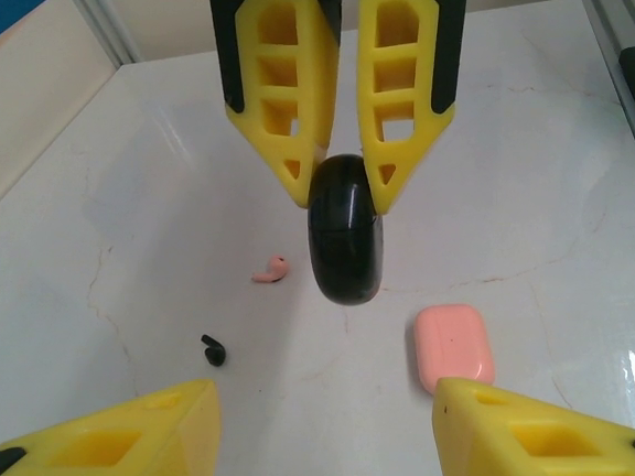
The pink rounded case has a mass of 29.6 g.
1. does the camera sit more than 27 cm from the table located at (131,196)
Reply YES or NO.
YES
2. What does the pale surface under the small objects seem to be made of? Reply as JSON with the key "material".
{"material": "polished stone or marble-like material"}
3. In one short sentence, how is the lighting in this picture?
The scene is lit fairly evenly, with soft shadows and some faint reflections on the surface.
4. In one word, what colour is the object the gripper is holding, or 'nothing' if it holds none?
Black
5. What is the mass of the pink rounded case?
29.6 g
6. How far are the table located at (131,196) and the point at (556,327) from each other in cm?
43.3 cm
